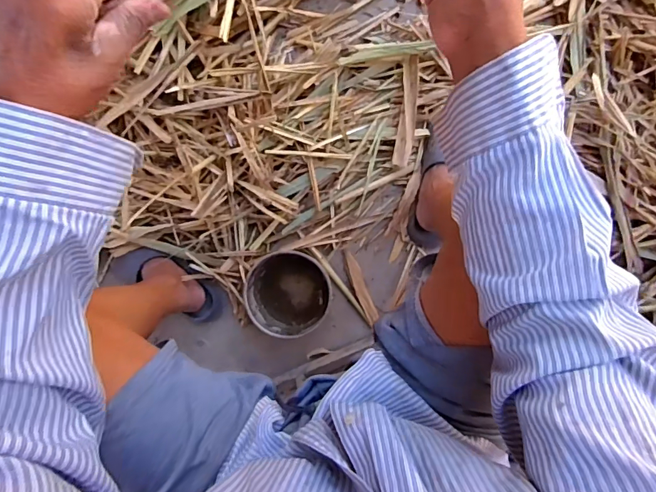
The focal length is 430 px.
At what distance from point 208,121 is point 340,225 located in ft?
1.008

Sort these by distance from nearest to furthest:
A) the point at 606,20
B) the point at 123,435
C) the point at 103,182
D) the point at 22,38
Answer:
1. the point at 22,38
2. the point at 103,182
3. the point at 123,435
4. the point at 606,20

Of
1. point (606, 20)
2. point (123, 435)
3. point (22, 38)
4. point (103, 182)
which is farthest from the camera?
point (606, 20)

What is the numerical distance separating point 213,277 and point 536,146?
0.707 meters

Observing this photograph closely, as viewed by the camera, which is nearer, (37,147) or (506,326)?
(37,147)

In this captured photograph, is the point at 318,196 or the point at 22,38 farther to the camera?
the point at 318,196

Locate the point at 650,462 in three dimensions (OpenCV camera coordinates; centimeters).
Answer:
(18.4, 12.3, 23.1)

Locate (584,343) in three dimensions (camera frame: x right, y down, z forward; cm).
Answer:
(17.9, 6.8, 28.8)

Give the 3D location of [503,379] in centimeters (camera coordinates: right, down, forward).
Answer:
(13.7, 10.3, 32.6)

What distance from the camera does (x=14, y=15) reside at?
272 millimetres

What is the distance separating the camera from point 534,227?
1.008 feet

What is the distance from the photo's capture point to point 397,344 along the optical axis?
0.490m

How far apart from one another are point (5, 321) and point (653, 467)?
0.400 meters

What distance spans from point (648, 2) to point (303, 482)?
942mm

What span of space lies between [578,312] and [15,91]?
0.394m

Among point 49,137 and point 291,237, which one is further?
point 291,237

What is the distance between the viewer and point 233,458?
19.59 inches

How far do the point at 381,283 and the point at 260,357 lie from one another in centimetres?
29.4

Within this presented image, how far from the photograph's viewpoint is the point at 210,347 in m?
0.921

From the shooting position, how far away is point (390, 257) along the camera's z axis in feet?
2.811

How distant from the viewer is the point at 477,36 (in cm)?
29.4

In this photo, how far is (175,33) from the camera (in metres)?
0.755

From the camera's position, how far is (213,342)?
92.0 cm
